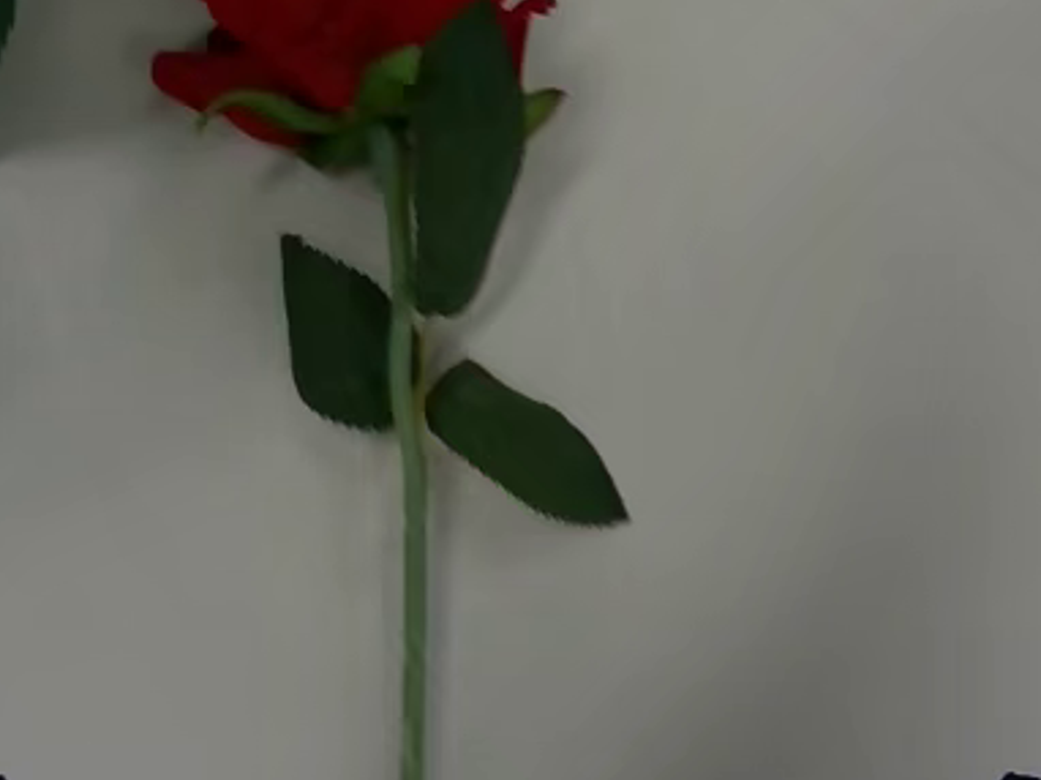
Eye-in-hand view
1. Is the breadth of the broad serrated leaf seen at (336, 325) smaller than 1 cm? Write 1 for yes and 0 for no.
0
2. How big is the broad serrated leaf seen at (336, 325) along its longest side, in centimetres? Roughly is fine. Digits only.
4
